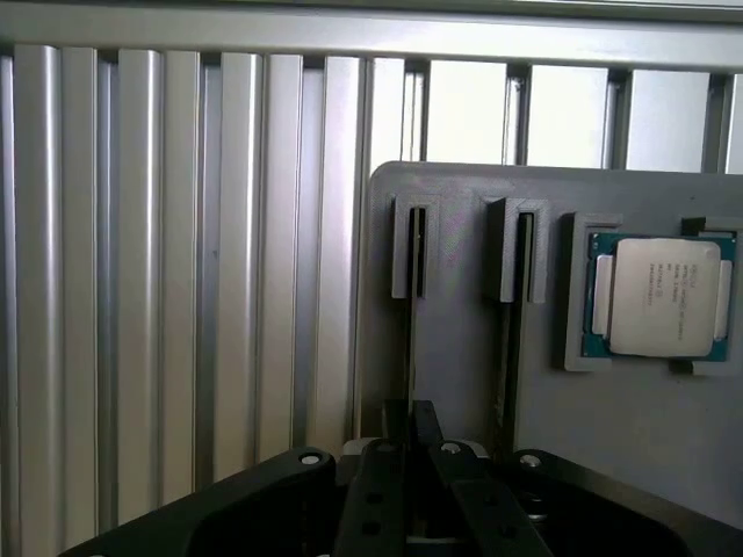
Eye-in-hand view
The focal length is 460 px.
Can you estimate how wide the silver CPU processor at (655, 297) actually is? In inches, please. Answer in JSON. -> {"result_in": 1.9}
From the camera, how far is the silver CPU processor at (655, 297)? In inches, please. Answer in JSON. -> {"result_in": 6.3}
